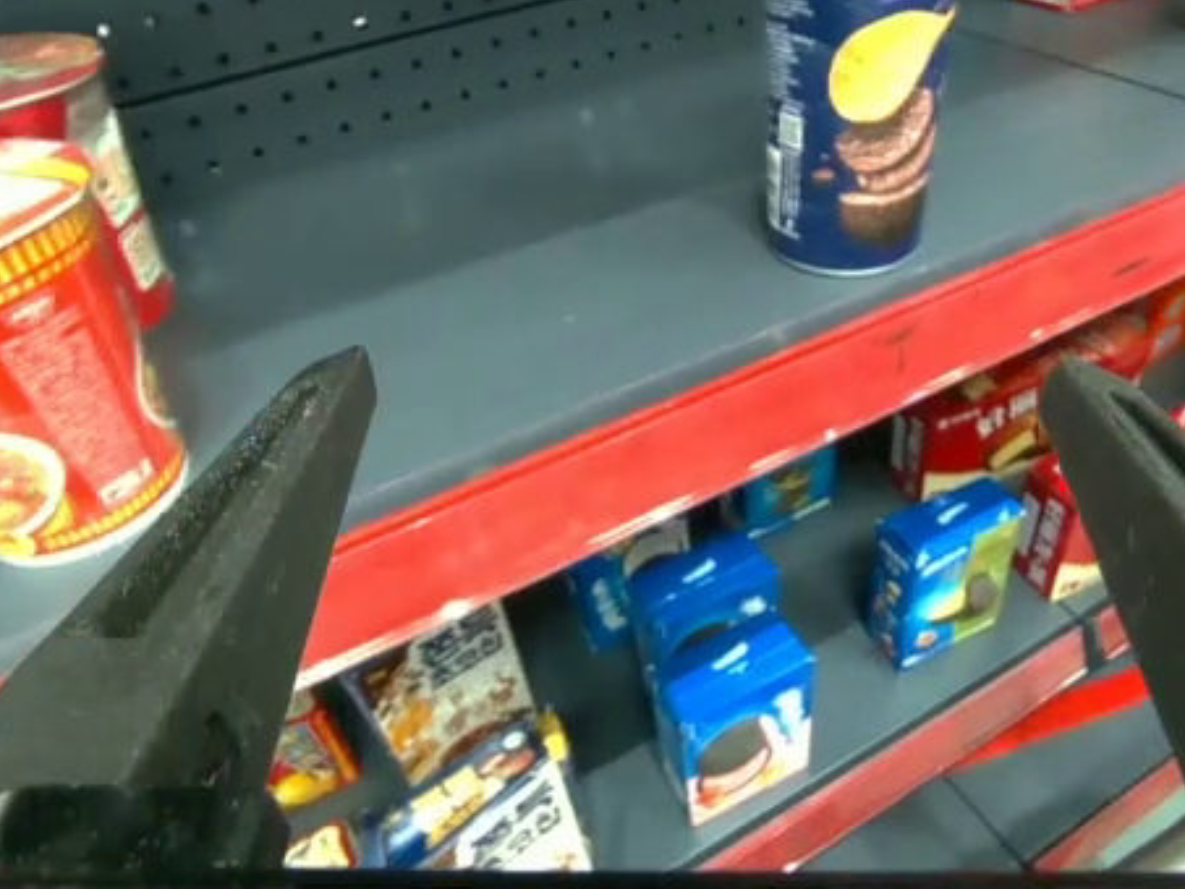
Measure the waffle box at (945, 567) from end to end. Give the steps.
True size ~ 11.9 cm
Opposite edges: (869, 606), (1016, 533)
Size in pixels = sqrt((1016 - 869)**2 + (606 - 533)**2) = 164 px
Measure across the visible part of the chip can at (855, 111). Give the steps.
True size ~ 6.0 cm
Opposite edges: (770, 111), (935, 111)
Size in pixels = 935 - 770 = 165 px
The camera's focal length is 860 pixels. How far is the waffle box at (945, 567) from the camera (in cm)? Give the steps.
Distance = focal length * true size / size in pixels = 860 * 11.9 / 164 = 62.4 cm
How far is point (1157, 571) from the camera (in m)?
0.098
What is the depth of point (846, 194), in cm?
32.3
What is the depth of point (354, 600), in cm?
26.6
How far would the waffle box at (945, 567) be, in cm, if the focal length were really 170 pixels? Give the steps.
Distance = focal length * true size / size in pixels = 170 * 11.9 / 164 = 12.3 cm
